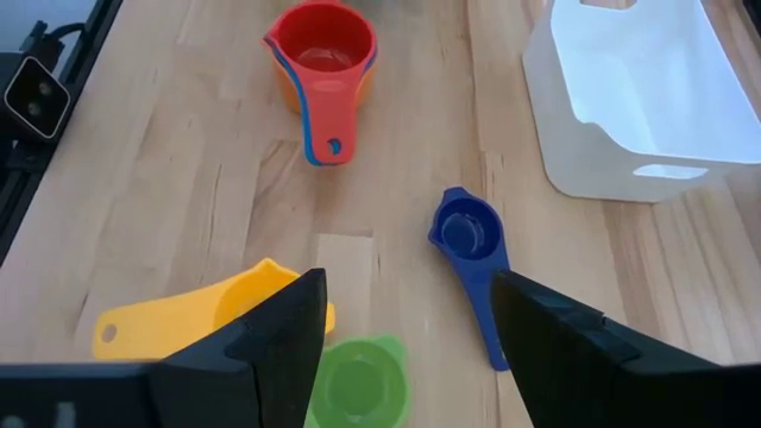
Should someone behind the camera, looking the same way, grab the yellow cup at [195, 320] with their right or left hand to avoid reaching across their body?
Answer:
left
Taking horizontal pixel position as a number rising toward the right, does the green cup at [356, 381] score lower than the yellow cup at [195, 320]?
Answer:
no
